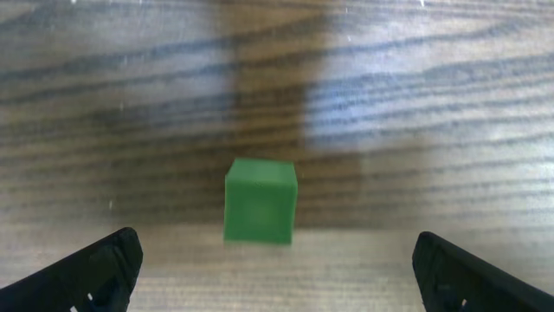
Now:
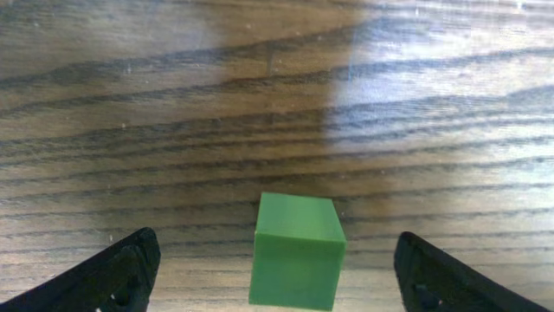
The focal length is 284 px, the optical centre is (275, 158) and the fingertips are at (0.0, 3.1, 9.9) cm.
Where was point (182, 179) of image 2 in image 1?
[169, 151]
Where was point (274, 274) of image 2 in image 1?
[243, 213]
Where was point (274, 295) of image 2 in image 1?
[244, 231]
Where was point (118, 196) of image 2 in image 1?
[116, 167]
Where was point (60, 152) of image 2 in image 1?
[68, 131]
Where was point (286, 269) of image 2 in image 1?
[252, 208]
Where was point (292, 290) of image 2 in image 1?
[257, 227]
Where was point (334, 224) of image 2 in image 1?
[291, 176]
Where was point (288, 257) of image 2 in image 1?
[253, 199]
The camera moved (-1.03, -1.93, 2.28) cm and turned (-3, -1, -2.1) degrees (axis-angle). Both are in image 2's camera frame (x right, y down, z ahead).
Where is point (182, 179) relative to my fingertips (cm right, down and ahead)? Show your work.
In image 1: (169, 151)
Lens distortion: small
With the camera's turn undone = (169, 151) rotated by (3, 1, 2.1) degrees = (175, 132)
Disparity in y = 132 - 179 = -47 px
Pixels from centre = 132 - 158 = -26 px
Depth = (focal length · move down - pixels from centre · move ahead) / disparity = (284 · (-1.93) - (-26) · 2.28) / (-47) = (-548.12 - (-59.28)) / (-47) = -488.84 / (-47) = 10.4 cm
Right of the camera = (x - centre x) · depth / focal length = (182 - 275) · 10.4 / 284 = -3.4 cm
Down from the camera = (y - centre y) · depth / focal length = (179 - 158) · 10.4 / 284 = 0.8 cm
From the fingertips = (right, down, depth) - fingertips = (-3.4, 0.8, 10.4) - (0.0, 3.1, 9.9) = (-3.4, -2.3, 0.5) cm
Between the fingers? maybe
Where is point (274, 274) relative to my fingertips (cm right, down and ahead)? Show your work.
In image 1: (243, 213)
Lens distortion: small
With the camera's turn undone = (243, 213) rotated by (3, 1, 2.1) degrees = (247, 197)
Disparity in y = 197 - 274 = -77 px
Pixels from centre = 197 - 158 = 39 px
Depth = (focal length · move down - pixels from centre · move ahead) / disparity = (284 · (-1.93) - 39 · 2.28) / (-77) = (-548.12 - 88.92) / (-77) = -637.04 / (-77) = 8.3 cm
Right of the camera = (x - centre x) · depth / focal length = (274 - 275) · 8.3 / 284 = 0.0 cm
Down from the camera = (y - centre y) · depth / focal length = (274 - 158) · 8.3 / 284 = 3.4 cm
From the fingertips = (right, down, depth) - fingertips = (0.0, 3.4, 8.3) - (0.0, 3.1, 9.9) = (0.0, 0.3, -1.6) cm
Between the fingers? yes
